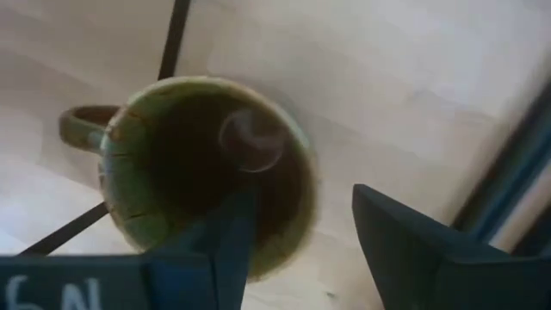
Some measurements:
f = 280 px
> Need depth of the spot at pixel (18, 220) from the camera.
roughly 0.276 metres
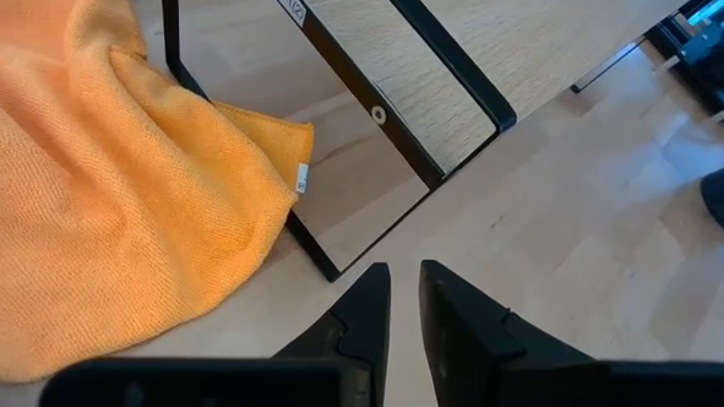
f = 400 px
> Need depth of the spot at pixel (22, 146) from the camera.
roughly 0.206 metres
